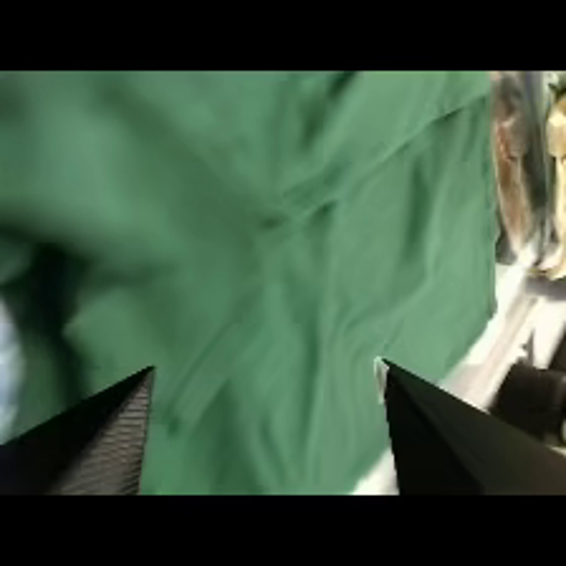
<question>In the actual world, the spot at x=380, y=150 is how far from the spot at x=29, y=145 in centimetres? Roughly is fine. Digits only.</question>
<answer>29</answer>
<question>For this photo, is the spot at x=89, y=274 or the spot at x=329, y=473 closer to the camera?</question>
<answer>spot at x=89, y=274</answer>
<question>Along the viewing direction, how far away is the spot at x=499, y=97 in centimetres? Roughly is fine. Digits only.</question>
<answer>74</answer>
<question>How far away does the spot at x=380, y=150 sit from the point where this was shot in centimetres? Roughly is fine. Digits only.</question>
<answer>47</answer>
<question>Distance from camera: which is greater, the spot at x=198, y=279 or the spot at x=114, y=147?</question>
<answer>spot at x=198, y=279</answer>
<question>For this image, determine the depth of the spot at x=29, y=145. Answer in centimetres. Roughly is fine. Digits only.</question>
<answer>25</answer>
<question>Calculate the distance from the spot at x=499, y=97 to the spot at x=114, y=147. Answer in centimetres. Roughly is fine. Digits only.</question>
<answer>60</answer>
